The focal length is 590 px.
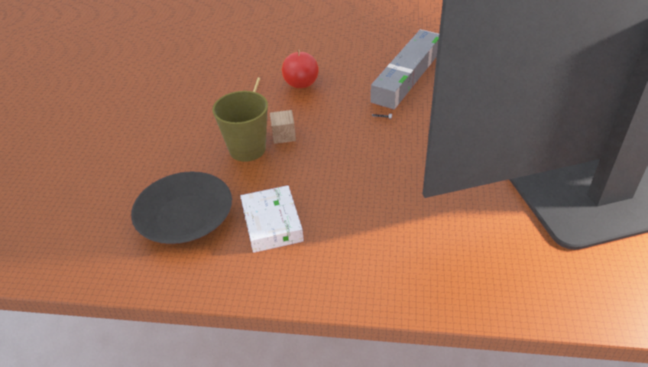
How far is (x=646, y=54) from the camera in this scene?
65.4 centimetres

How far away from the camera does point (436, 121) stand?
2.147ft

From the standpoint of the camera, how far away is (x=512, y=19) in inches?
23.18

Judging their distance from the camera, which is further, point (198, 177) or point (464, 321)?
point (198, 177)

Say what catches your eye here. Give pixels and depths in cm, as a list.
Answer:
- cup (244, 134): 86.6 cm
- block (283, 126): 92.2 cm
- box (271, 219): 78.8 cm

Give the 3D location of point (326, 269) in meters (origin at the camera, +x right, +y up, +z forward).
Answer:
(0.003, -0.111, 0.755)

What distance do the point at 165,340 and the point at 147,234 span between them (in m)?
0.735

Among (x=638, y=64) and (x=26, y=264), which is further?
(x=26, y=264)

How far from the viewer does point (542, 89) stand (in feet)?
2.178

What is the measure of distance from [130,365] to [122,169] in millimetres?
670

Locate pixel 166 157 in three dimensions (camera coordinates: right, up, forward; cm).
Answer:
(-25.0, 4.1, 92.8)

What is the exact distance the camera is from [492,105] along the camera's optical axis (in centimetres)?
66.0

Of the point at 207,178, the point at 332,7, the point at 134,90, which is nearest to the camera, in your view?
the point at 207,178

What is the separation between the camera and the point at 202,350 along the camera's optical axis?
4.614ft

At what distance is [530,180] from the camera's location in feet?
2.770

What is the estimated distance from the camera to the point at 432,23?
3.947 ft

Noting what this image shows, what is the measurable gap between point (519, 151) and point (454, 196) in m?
0.142

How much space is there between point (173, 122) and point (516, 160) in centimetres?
56.5
